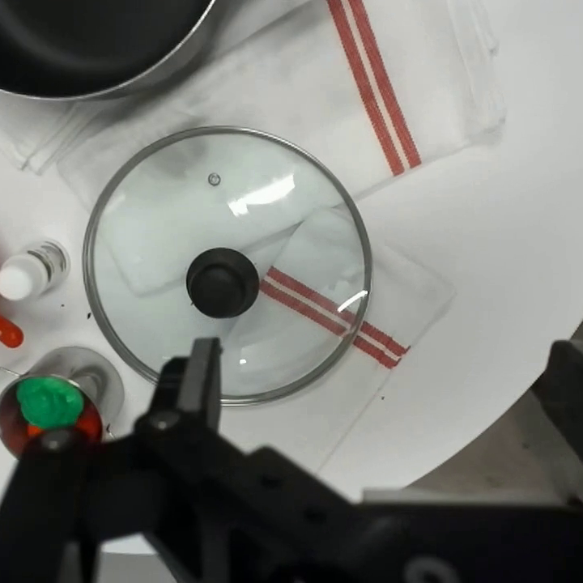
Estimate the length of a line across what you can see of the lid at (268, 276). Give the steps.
Real size ≈ 25.3 cm
Endpoints: (91, 218), (366, 308)
Apparent size = sqrt((366 - 91)^2 + (308 - 218)^2) = 289 px
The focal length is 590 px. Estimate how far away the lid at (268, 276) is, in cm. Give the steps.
Distance from the camera = focal length * real size / apparent size = 590 * 25.3 / 289 = 51.7 cm
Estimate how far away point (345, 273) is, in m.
0.514
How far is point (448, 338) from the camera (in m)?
0.529
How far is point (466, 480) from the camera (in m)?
1.482
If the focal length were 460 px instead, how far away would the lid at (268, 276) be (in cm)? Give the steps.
Distance from the camera = focal length * real size / apparent size = 460 * 25.3 / 289 = 40.3 cm
